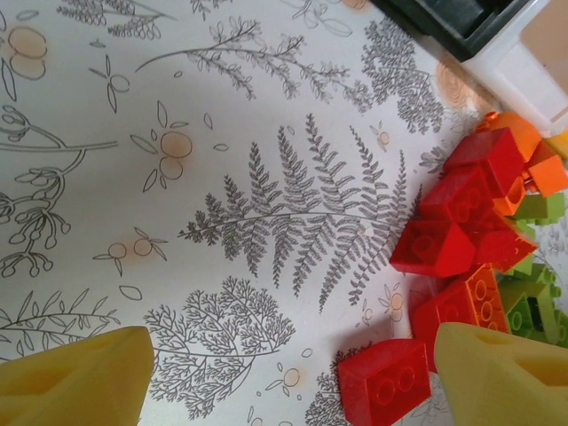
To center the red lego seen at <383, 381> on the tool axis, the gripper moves 47 mm right and 79 mm down.
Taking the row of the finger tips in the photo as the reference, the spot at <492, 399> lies below it.
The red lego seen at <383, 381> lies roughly 104 mm from the fingertips.
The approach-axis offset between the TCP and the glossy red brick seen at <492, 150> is 146 mm.
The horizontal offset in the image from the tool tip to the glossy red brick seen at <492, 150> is 129 mm right.
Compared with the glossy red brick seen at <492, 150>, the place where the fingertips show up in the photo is lower.
